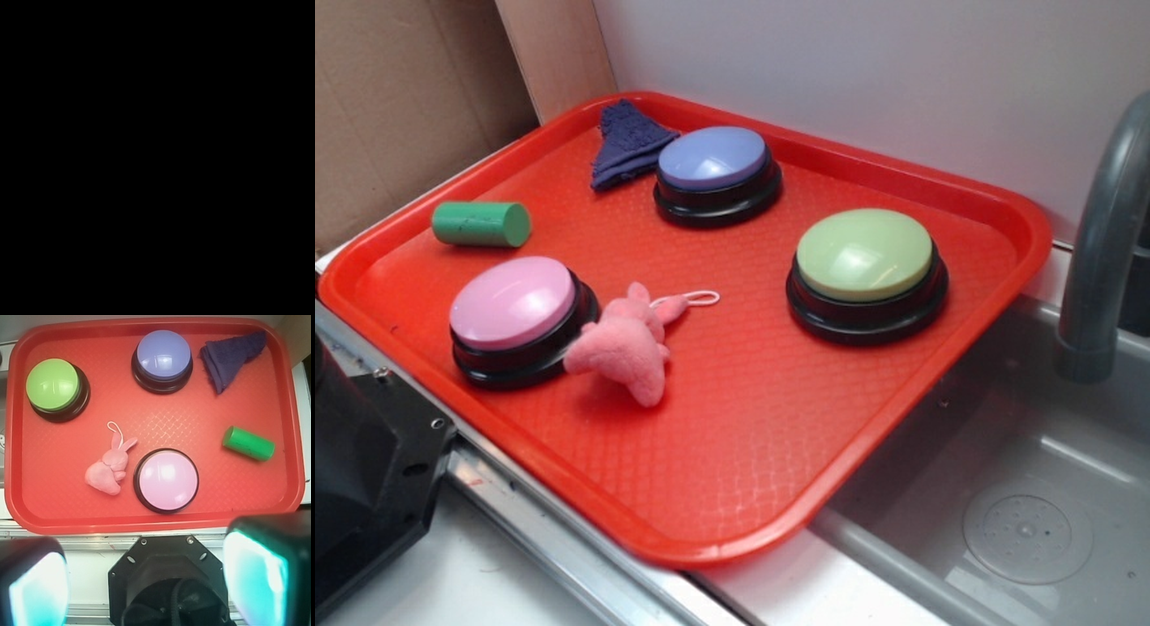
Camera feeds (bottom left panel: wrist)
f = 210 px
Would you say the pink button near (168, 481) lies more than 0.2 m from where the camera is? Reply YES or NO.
YES
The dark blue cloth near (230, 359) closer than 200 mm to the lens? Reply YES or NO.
NO
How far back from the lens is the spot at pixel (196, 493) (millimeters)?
283
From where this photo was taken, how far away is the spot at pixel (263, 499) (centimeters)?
31.2
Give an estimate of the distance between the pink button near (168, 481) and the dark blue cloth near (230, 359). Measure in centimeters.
20.1
